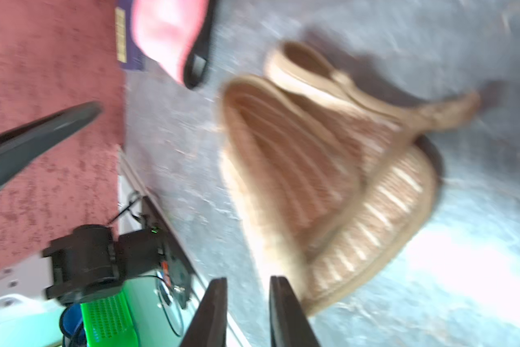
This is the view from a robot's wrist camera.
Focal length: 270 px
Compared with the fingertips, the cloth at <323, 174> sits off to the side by 4.7 cm right.
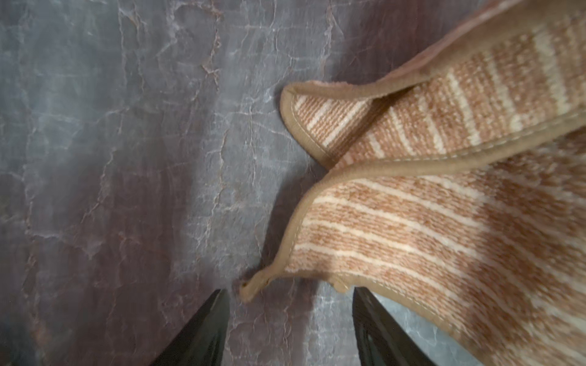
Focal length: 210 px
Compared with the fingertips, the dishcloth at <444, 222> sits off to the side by 8.0 cm right.
